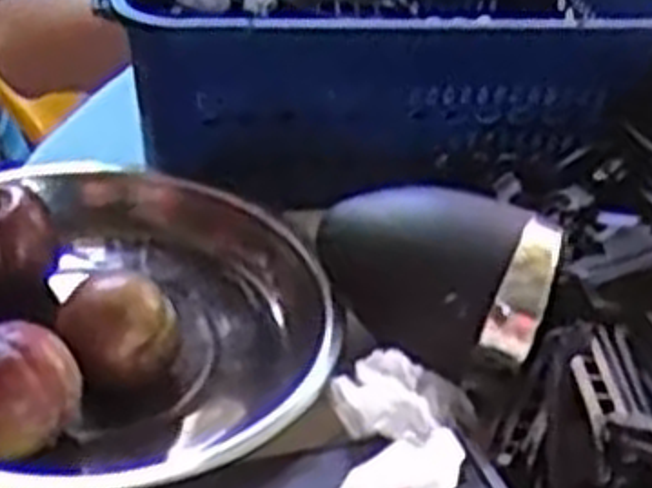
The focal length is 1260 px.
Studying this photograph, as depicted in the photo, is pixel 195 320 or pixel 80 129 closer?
pixel 195 320

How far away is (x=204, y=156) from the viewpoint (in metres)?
0.55

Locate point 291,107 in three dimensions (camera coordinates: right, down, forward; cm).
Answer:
(-1.5, -5.9, 54.5)

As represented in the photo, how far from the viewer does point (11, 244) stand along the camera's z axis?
488 mm

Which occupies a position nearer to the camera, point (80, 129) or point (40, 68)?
point (80, 129)

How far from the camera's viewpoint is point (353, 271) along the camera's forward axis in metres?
0.48

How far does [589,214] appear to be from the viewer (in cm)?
49.6

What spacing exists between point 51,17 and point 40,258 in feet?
1.68

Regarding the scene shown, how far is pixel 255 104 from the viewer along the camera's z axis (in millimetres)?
538

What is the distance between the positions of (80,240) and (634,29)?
0.25 metres

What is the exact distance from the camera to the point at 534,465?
0.42m

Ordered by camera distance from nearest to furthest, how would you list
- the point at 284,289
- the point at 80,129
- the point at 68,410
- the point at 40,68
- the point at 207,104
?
the point at 68,410 < the point at 284,289 < the point at 207,104 < the point at 80,129 < the point at 40,68

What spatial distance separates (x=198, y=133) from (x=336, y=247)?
0.10 m

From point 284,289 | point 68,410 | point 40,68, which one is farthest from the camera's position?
point 40,68

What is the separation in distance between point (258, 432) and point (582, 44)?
230 millimetres

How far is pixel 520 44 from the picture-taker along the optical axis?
0.54 meters

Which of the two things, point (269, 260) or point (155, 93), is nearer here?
point (269, 260)

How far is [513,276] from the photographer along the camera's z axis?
43.5 centimetres

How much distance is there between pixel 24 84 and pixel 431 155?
52.7 centimetres

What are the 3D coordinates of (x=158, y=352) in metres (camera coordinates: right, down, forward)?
(-0.060, 0.039, 0.461)

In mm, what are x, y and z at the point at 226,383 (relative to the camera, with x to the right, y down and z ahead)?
(-38, 53, 483)

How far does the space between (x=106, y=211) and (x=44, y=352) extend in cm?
10.6

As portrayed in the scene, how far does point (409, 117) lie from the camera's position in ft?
1.83
